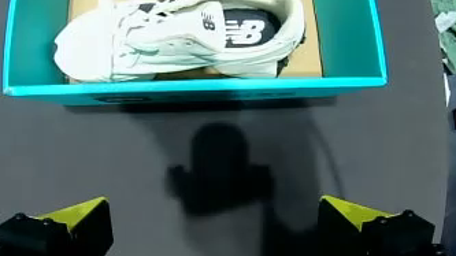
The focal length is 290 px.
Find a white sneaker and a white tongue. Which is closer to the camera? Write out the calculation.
White sneaker: at (243, 33), depth: about 33.3 cm
White tongue: at (200, 23), depth: about 28.5 cm
Comparison: 28.5 < 33.3
Answer: white tongue
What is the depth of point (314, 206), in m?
0.37
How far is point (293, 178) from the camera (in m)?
0.37
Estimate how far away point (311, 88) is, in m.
0.26
